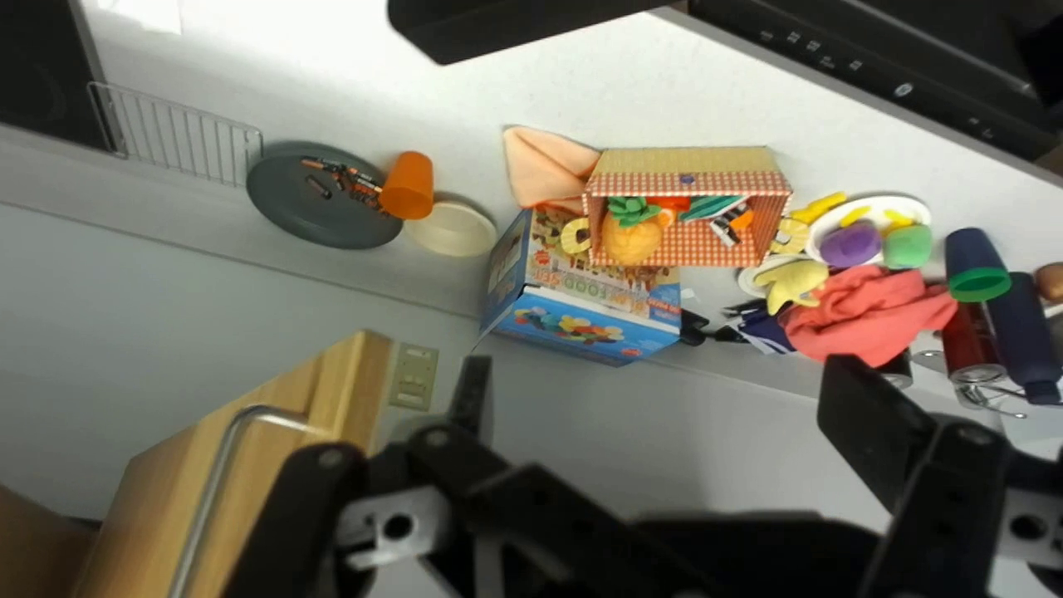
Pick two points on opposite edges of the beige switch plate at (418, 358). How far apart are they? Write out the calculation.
Actual size ≈ 11.7 cm
Edges: (408, 408), (419, 346)
Apparent size = √((419 - 408)² + (408 - 346)²) = 63 px
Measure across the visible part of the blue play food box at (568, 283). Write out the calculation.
Actual size ≈ 33.7 cm
Edges: (490, 266), (680, 307)
Apparent size = √((680 - 490)² + (307 - 266)²) = 194 px
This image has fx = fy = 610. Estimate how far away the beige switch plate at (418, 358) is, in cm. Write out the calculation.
Depth = focal length · actual size / apparent size = 610 · 11.7 / 63 = 113.3 cm
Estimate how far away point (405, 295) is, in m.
1.162
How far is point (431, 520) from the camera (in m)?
0.115
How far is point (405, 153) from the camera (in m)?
0.919
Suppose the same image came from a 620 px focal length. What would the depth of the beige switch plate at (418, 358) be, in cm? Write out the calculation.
Depth = focal length · actual size / apparent size = 620 · 11.7 / 63 = 115.1 cm
